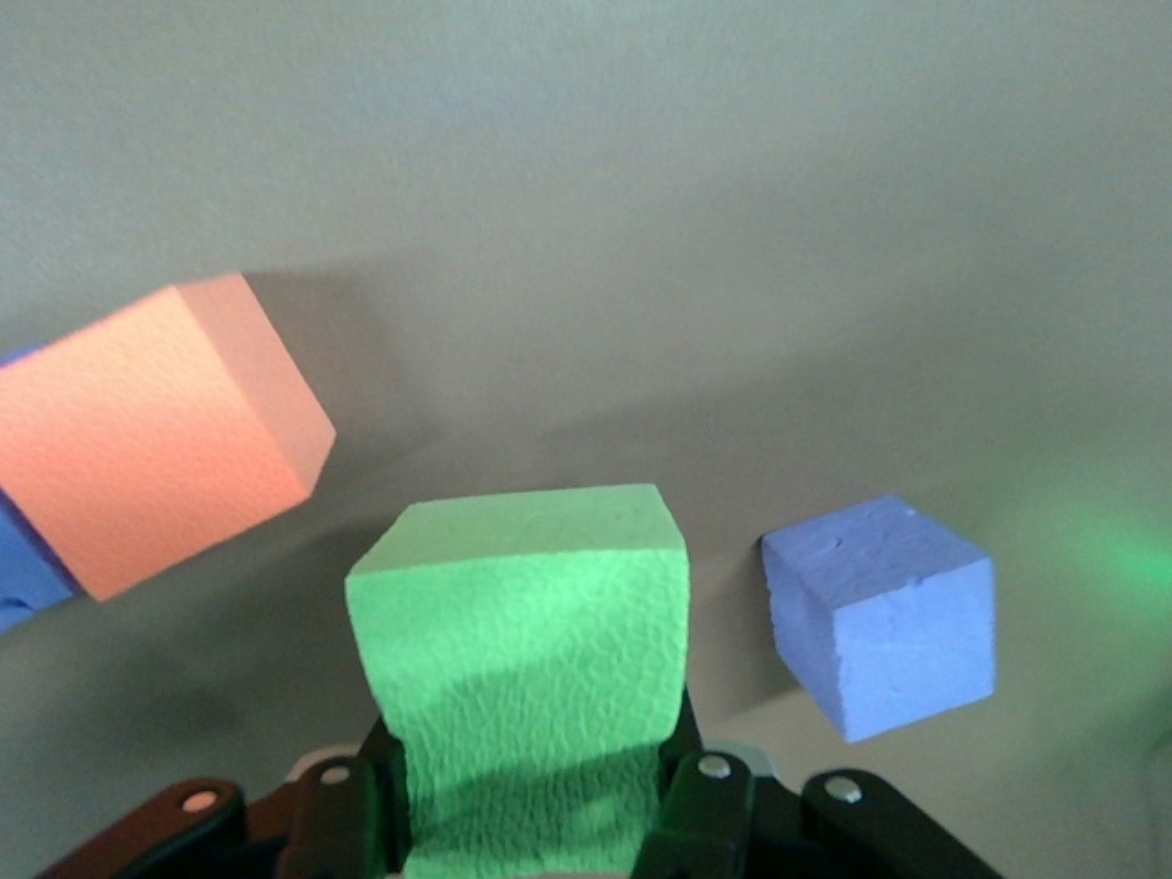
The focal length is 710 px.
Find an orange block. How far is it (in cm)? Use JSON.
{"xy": [160, 431], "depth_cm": 16.6}
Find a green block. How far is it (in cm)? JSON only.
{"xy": [519, 621], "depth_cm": 12.2}
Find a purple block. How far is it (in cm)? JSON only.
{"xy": [881, 596], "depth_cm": 23.3}
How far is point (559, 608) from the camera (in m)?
0.122
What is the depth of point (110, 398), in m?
0.162
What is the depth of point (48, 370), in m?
0.158
